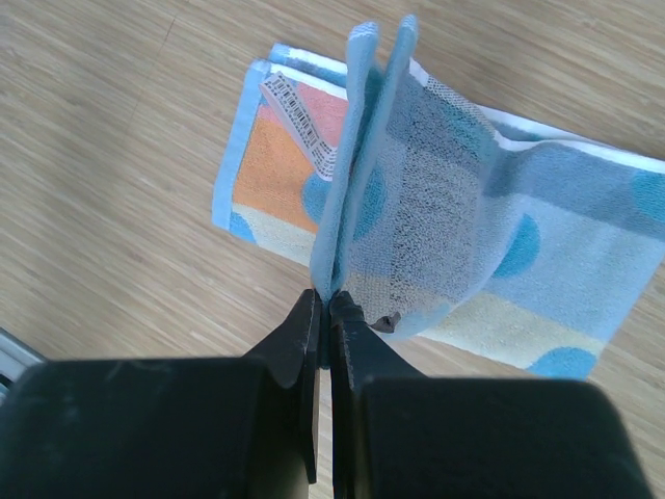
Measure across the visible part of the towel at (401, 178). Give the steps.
Real size ≈ 27.4 cm
Endpoints: (245, 87), (628, 310)
Size in the image = sqrt((628 - 245)^2 + (310 - 87)^2) = 443 px
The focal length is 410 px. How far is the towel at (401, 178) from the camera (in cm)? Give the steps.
Depth = focal length * real size / size in the image = 410 * 27.4 / 443 = 25.4 cm
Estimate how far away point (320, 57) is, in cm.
25.4
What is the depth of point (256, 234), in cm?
29.2
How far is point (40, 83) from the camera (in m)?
0.32
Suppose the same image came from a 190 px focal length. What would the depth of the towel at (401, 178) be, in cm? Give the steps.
Depth = focal length * real size / size in the image = 190 * 27.4 / 443 = 11.8 cm
